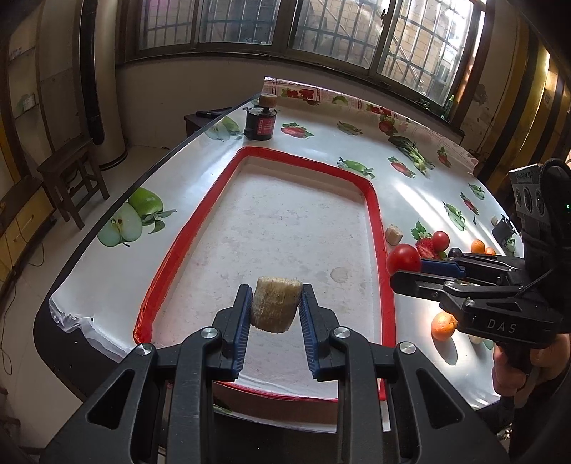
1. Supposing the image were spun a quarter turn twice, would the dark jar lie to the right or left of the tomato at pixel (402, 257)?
right
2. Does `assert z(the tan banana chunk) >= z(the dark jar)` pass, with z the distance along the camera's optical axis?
no
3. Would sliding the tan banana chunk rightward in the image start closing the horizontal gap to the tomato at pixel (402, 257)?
yes
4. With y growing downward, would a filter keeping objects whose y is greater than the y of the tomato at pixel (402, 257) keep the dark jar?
no
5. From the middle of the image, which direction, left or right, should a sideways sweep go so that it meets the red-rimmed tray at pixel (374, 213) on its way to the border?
right
